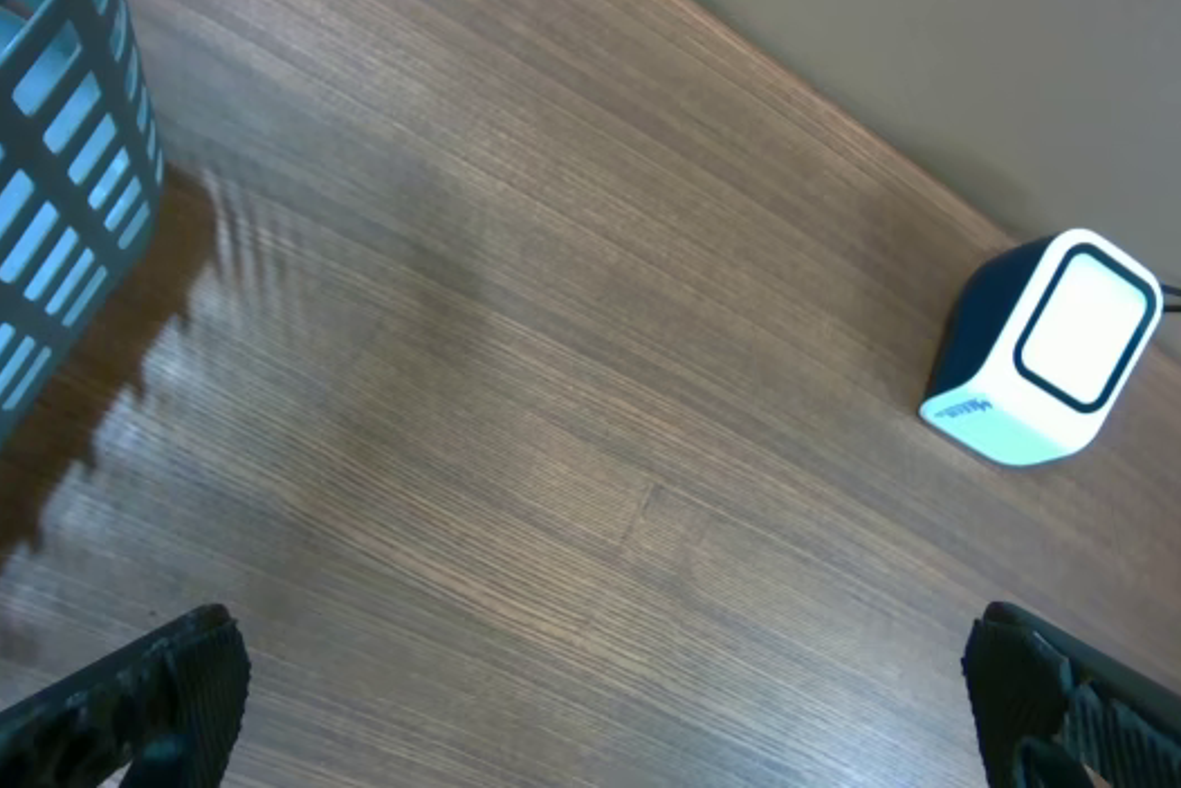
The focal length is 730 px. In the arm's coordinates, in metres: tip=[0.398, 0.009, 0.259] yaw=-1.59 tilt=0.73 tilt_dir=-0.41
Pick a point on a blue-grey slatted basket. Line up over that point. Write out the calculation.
Blue-grey slatted basket: pixel (28, 158)
Going straight down, the gripper lands at: (426, 566)
Gap right in the picture ≈ -0.128 m
Gap up in the picture ≈ 0.117 m
Picture right, in the arm's axes = (cos(yaw), sin(yaw)) = (cos(-1.59), sin(-1.59)) = (-0.019, -1.000)
Picture up, in the arm's axes = (-sin(yaw), cos(yaw)) = (1.000, -0.019)
Move = gap right · picture right + gap up · picture up = -0.128 · (-0.019, -1.000) + 0.117 · (1.000, -0.019) = (0.119, 0.126) m
Goal = tip + move = (0.398, 0.009) + (0.119, 0.126) = (0.517, 0.135) m
Length of the move = √(0.119² + 0.126²) = 0.173 m
Lined up before moving (within 0.02 m)? 0.173 ≥ 0.02, so no
